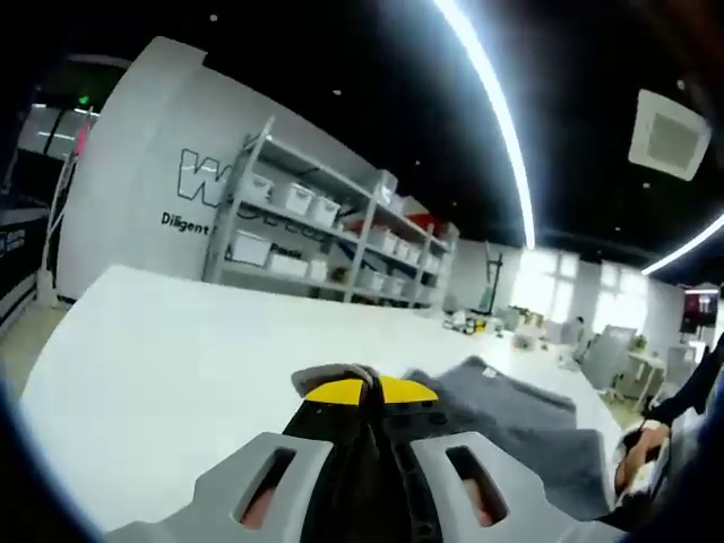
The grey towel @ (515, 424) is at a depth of 28.2 cm.
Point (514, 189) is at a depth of 321.1 cm.
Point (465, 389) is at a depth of 42.2 cm.
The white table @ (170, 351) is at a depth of 24.4 cm.
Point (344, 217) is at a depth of 333.4 cm.
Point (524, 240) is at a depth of 517.1 cm.
